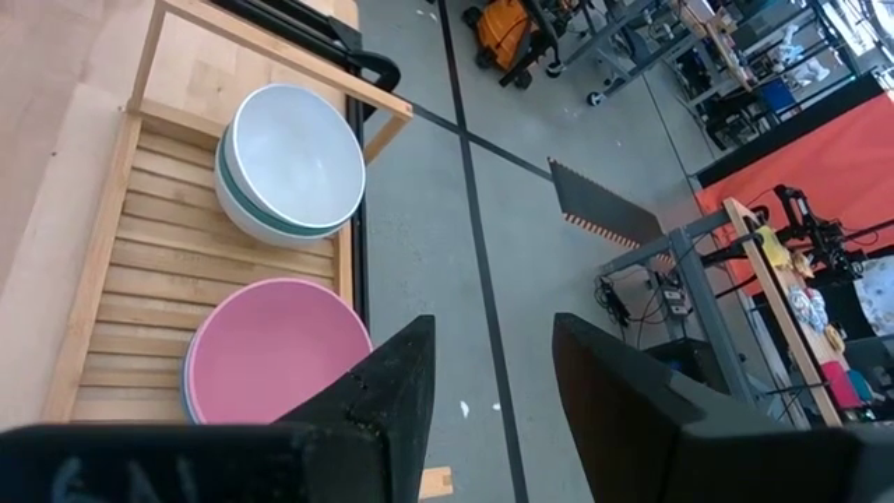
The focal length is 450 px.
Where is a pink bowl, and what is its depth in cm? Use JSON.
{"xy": [281, 340], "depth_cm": 39.2}
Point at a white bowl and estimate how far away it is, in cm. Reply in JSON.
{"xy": [294, 154], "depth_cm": 47.0}
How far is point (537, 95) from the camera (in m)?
3.086
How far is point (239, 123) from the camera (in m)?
0.417
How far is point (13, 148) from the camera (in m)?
0.394
